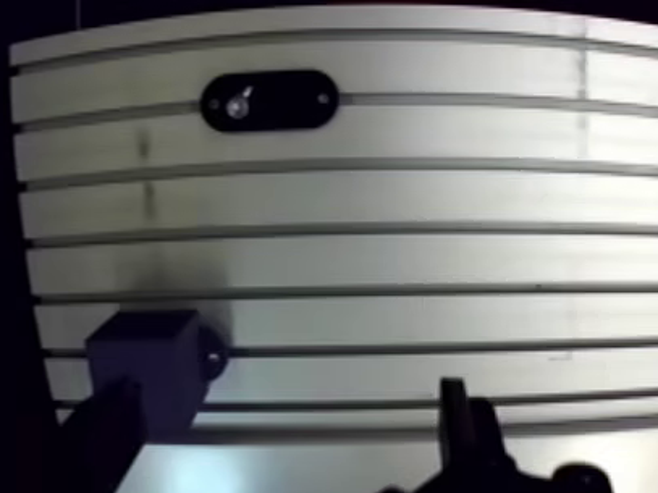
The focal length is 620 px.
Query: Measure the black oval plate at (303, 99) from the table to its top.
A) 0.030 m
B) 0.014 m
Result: A
